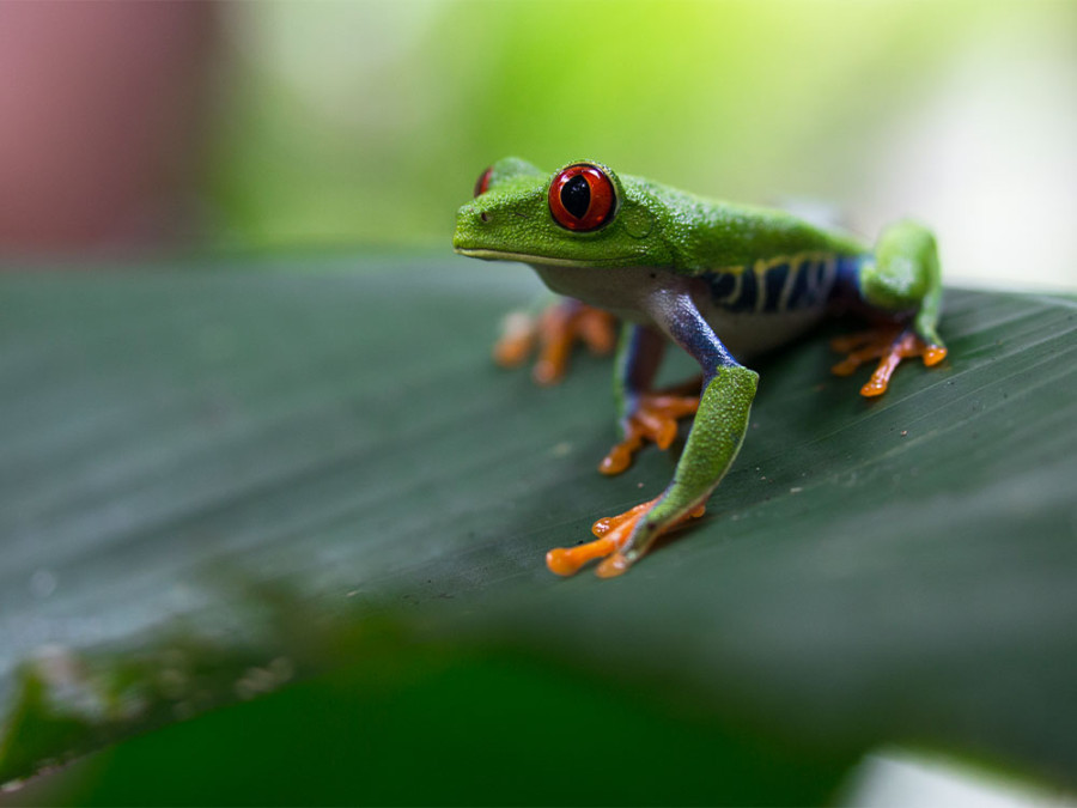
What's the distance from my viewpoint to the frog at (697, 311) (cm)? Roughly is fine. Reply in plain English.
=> The camera sees the frog at (697, 311) at a depth of 12cm.
